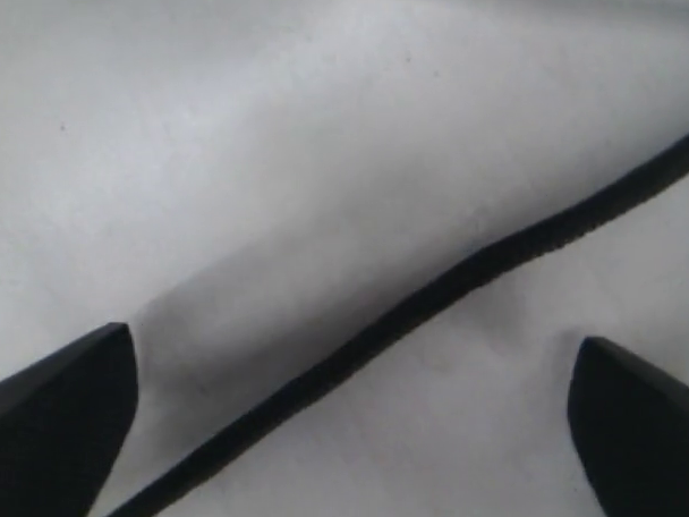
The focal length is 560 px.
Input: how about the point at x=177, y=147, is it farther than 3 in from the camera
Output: Yes
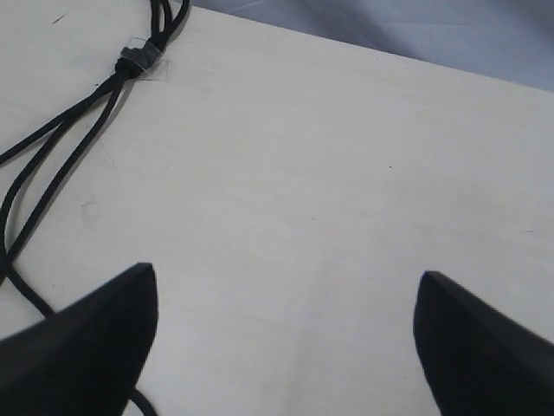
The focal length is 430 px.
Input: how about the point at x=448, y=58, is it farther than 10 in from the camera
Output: Yes
